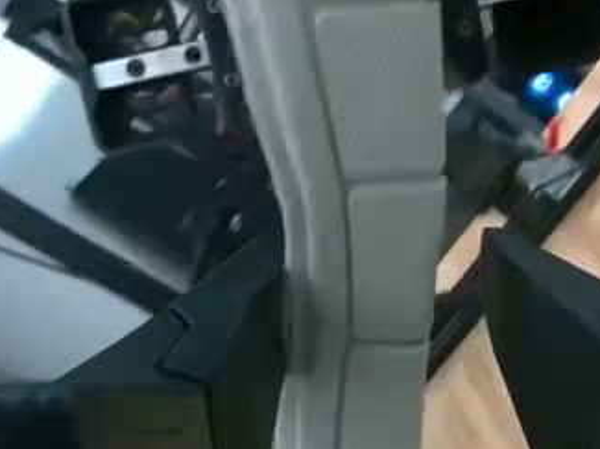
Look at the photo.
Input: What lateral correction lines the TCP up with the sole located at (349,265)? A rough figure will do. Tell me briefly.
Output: About 1 cm to the left.
